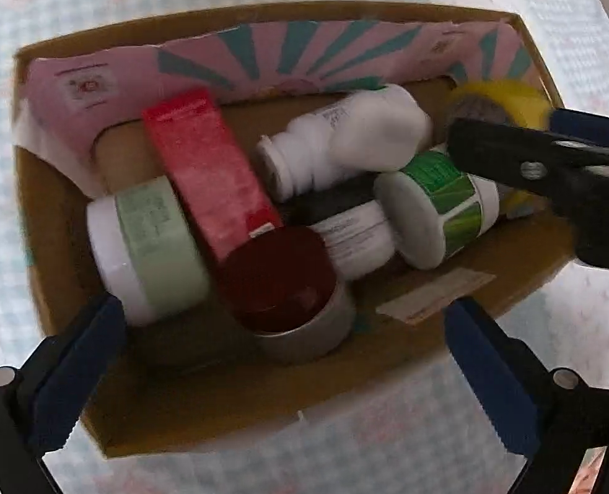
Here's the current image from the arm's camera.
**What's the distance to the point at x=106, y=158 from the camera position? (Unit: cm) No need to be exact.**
20 centimetres

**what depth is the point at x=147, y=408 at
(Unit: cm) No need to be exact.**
16 centimetres

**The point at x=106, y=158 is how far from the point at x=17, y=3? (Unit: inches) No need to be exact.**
6 inches

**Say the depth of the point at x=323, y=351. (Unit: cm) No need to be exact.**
18 centimetres

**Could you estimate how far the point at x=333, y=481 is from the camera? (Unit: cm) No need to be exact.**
23 centimetres

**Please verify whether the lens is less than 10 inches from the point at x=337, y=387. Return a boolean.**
True

